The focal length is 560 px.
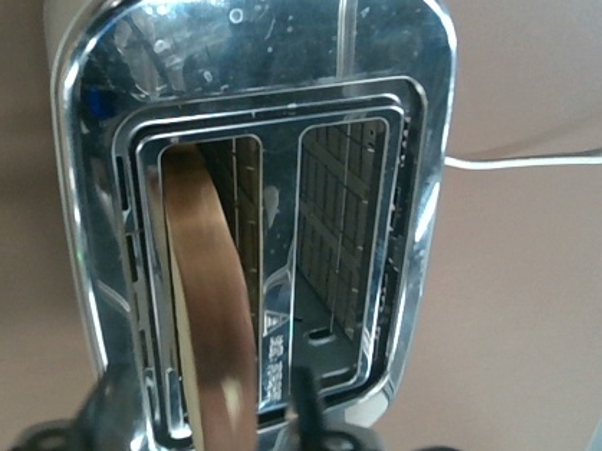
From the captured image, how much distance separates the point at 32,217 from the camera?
35.9 centimetres

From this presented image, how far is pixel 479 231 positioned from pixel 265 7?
0.424 metres

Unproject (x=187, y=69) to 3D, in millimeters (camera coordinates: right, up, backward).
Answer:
(-36, 50, -173)

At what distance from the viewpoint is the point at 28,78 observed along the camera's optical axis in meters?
0.316

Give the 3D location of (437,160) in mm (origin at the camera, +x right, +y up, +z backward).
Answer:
(57, 28, -237)

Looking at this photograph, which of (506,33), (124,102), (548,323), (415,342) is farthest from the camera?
(548,323)

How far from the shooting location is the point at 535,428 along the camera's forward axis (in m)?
0.789

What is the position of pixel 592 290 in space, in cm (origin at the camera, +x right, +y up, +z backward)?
(33.8, -7.5, -68.1)

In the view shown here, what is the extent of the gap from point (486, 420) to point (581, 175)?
1.099 ft

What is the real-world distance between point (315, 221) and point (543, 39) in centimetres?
30.0

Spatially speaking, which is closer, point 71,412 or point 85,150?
point 85,150

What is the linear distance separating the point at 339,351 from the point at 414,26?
170 mm

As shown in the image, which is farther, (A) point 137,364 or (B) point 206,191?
(A) point 137,364

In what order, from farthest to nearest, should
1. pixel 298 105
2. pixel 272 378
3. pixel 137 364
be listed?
1. pixel 272 378
2. pixel 137 364
3. pixel 298 105

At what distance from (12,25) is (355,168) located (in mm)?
216

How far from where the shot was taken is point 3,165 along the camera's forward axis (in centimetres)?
33.5

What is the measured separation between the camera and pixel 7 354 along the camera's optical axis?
402 mm

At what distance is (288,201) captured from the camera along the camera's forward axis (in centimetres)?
21.6

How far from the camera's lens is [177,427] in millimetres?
251

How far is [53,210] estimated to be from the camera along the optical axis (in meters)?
0.364

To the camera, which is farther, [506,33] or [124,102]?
[506,33]

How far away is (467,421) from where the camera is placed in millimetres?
710

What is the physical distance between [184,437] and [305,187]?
135 millimetres
